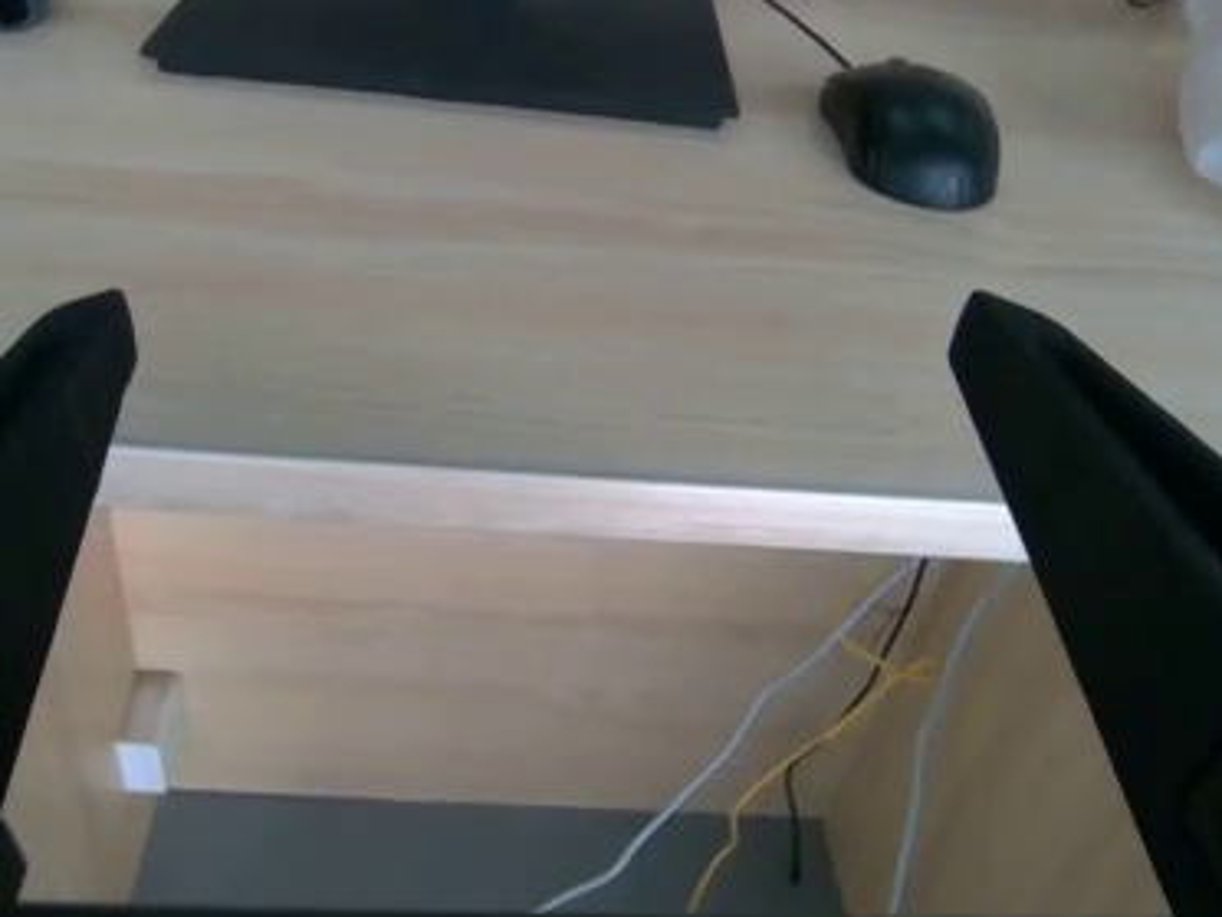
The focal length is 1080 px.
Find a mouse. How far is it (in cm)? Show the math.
Position in the image: (908, 116)
Opposite edges: (823, 111), (998, 155)
Size in the image = sqrt((998 - 823)^2 + (155 - 111)^2) = 180 px
Physical size: about 6.4 cm
Distance from the camera = focal length * physical size / size in the image = 1080 * 6.4 / 180 = 38.4 cm
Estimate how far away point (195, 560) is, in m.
0.907
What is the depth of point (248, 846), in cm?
109.2
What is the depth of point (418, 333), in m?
0.287
